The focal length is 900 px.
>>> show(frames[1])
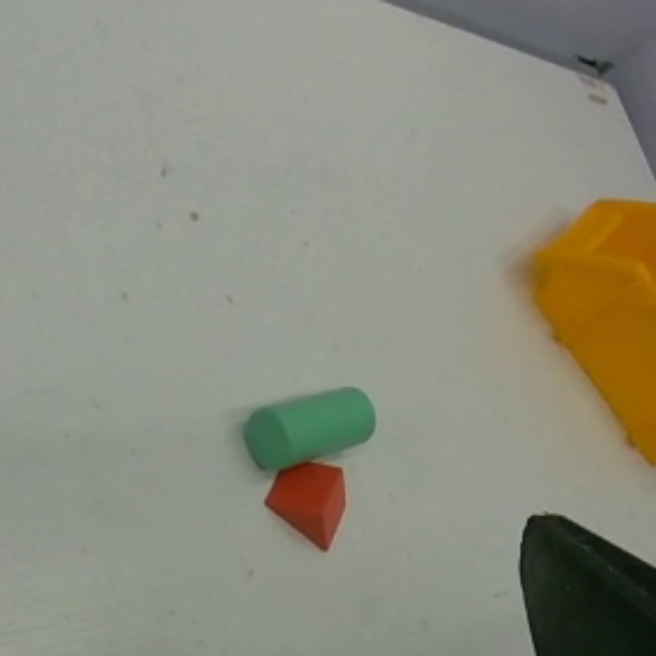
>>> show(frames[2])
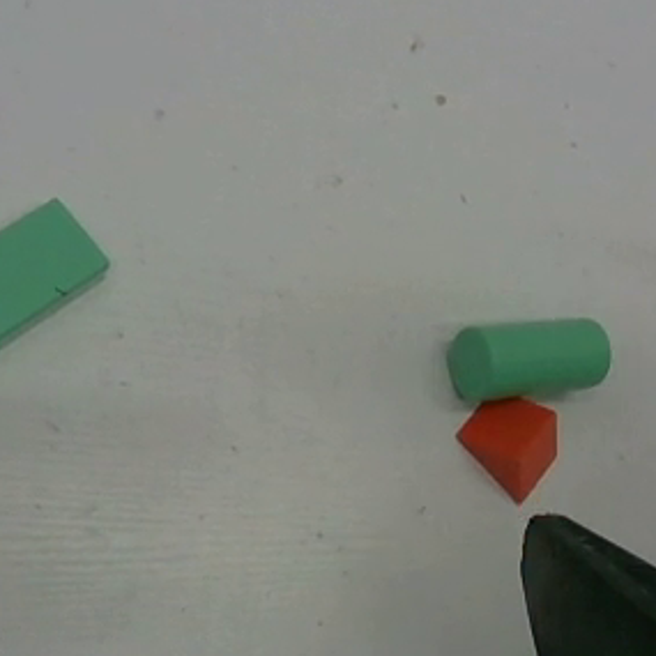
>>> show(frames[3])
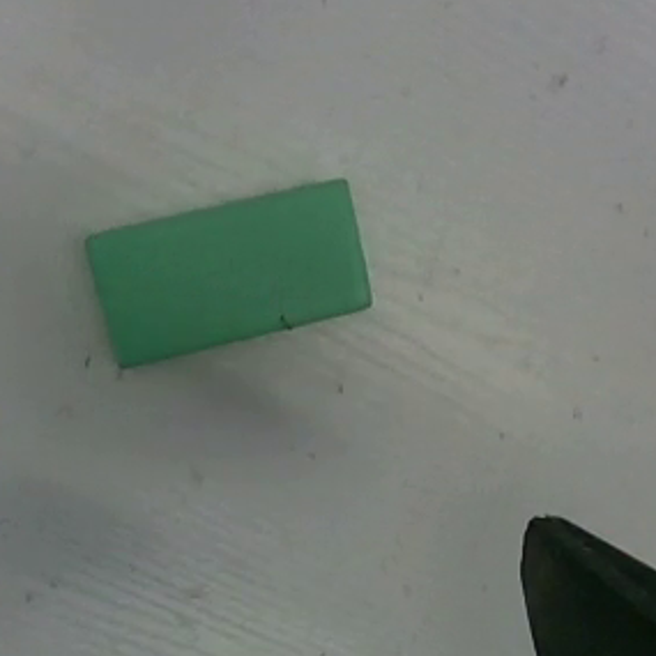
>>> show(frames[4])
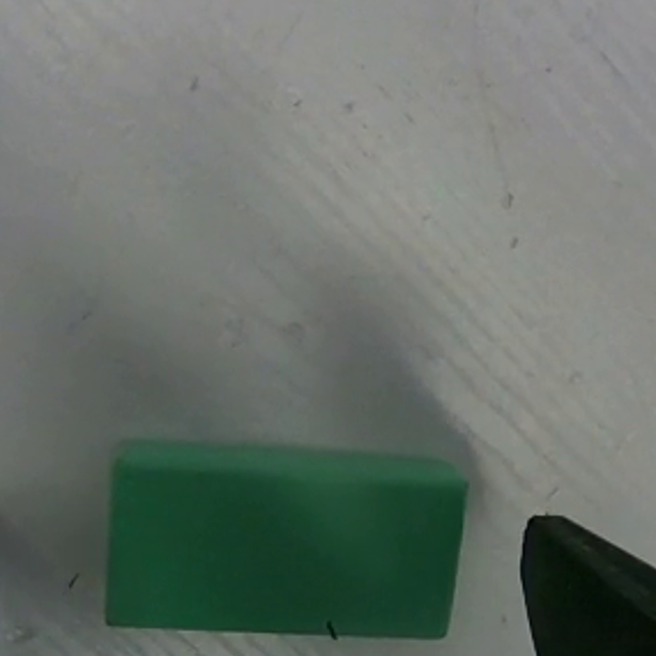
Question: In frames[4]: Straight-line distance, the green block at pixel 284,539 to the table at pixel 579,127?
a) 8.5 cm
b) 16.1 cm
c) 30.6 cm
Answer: a

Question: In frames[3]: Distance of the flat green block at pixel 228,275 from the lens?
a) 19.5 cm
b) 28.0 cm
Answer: a

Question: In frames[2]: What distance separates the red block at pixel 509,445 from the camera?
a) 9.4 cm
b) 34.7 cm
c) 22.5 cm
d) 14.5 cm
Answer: b

